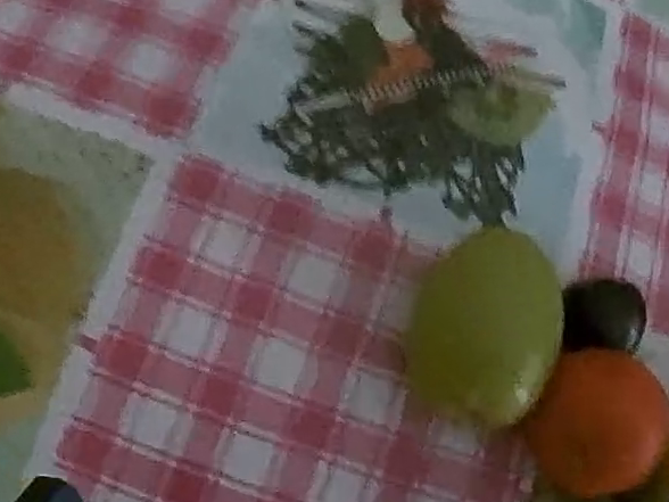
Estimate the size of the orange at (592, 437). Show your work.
Actual size ≈ 3.9 cm
Edges: (563, 490), (637, 359)
Apparent size = √((637 - 563)² + (490 - 359)²) = 150 px
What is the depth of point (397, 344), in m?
0.193
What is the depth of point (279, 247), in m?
0.193
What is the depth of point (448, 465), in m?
0.187
